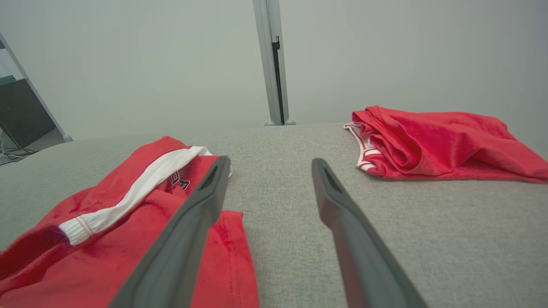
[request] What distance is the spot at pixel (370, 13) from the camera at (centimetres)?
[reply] 53.0 cm, roughly.
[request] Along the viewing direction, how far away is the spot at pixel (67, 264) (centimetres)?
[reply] It's 17.2 cm away.
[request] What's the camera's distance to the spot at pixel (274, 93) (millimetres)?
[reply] About 683 mm.
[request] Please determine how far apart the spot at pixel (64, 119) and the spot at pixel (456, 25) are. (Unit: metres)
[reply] Somewhere around 1.443 m.
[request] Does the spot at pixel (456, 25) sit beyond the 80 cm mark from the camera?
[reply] No.
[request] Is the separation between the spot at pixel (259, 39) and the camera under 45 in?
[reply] Yes.
